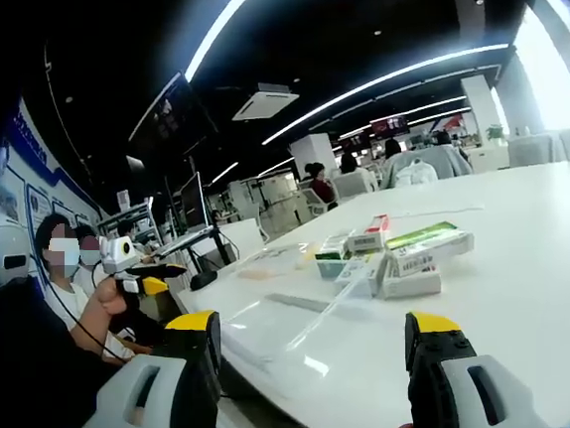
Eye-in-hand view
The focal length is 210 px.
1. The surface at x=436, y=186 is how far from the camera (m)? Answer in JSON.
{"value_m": 0.76}
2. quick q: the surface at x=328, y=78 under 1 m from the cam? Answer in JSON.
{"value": false}
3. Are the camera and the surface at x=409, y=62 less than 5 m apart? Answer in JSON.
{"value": true}
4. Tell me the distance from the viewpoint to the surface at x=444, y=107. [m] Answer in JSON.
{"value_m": 3.84}
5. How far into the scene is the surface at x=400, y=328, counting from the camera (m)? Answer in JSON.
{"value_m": 0.18}
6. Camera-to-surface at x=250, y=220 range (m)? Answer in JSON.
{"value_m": 2.28}
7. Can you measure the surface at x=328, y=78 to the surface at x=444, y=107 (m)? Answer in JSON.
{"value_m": 3.43}
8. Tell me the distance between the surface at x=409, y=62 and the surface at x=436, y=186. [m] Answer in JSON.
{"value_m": 3.81}
